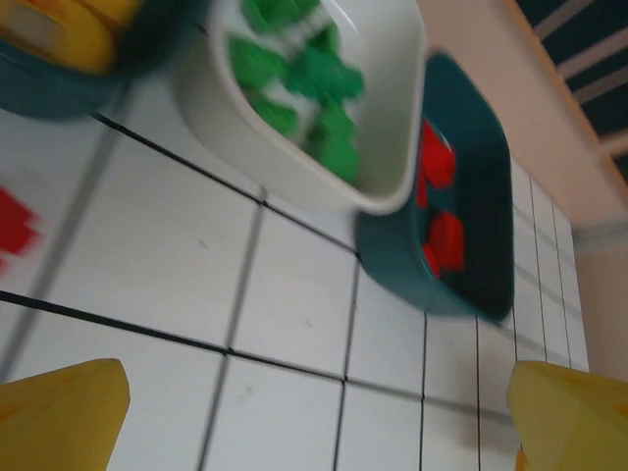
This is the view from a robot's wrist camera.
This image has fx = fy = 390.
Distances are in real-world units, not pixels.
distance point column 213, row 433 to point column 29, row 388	157 mm.
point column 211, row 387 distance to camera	216 mm.
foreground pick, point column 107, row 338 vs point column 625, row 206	Point column 107, row 338.
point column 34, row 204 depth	178 mm.
